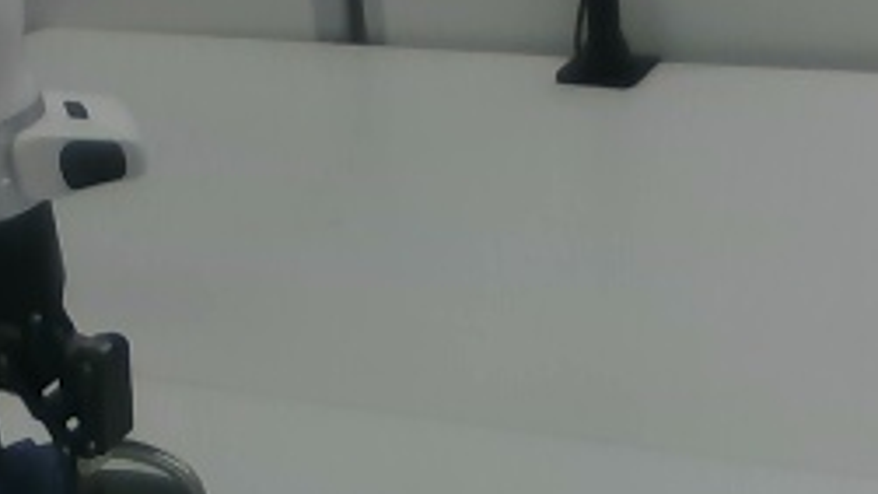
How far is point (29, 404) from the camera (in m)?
1.084
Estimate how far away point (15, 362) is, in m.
1.072
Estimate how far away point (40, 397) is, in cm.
107.9
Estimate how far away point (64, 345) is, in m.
1.065
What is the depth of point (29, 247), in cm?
103.9
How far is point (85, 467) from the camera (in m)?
1.103
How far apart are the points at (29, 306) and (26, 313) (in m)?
0.004
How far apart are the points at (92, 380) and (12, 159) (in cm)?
11.9
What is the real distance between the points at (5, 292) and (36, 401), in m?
0.065
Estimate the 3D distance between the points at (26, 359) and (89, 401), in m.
0.040
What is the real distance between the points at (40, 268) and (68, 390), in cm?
7.4
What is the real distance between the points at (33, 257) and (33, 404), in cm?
8.1
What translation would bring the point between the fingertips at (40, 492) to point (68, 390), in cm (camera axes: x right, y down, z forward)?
2.1, -5.2, -5.0
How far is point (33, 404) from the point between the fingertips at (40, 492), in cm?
7.6
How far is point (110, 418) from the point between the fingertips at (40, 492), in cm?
7.8
